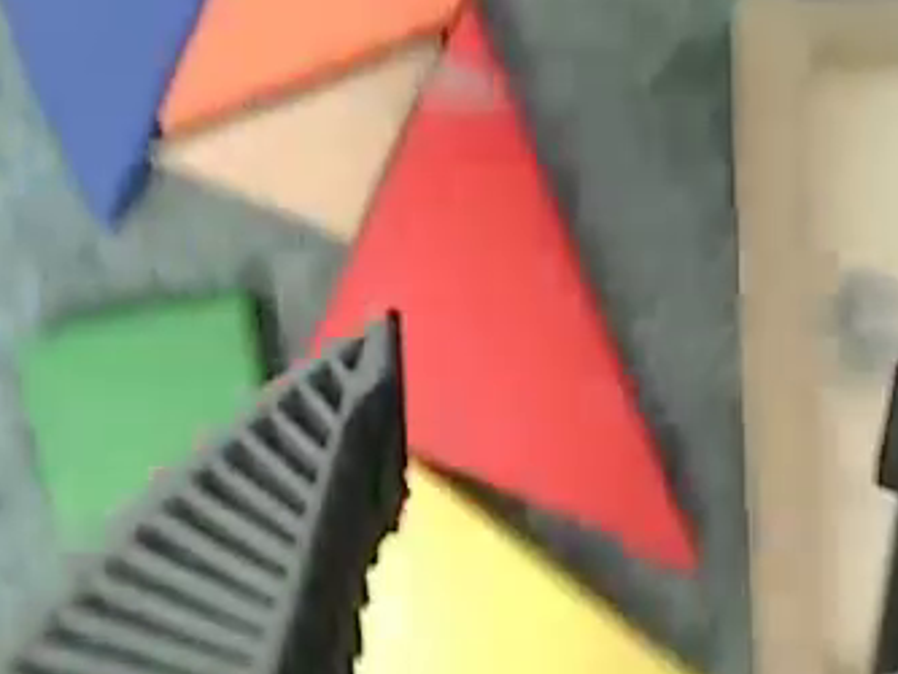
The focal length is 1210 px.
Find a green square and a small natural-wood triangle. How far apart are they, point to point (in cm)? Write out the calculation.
Green square: pixel (136, 397), depth ≈ 18.7 cm
Small natural-wood triangle: pixel (308, 141), depth ≈ 18.8 cm
Gap across the image ≈ 4.7 cm
Depth gap = 18.8 - 18.7 = 0.1 cm
Straight-line distance = √(gap across the image² + depth gap²) = √(4.7² + 0.1²) = 4.7 cm
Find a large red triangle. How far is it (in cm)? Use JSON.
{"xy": [497, 305], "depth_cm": 19.2}
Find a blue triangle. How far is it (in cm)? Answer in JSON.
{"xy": [120, 6], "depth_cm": 18.5}
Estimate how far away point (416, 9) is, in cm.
18.7
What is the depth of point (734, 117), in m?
0.198
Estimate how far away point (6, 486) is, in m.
0.196
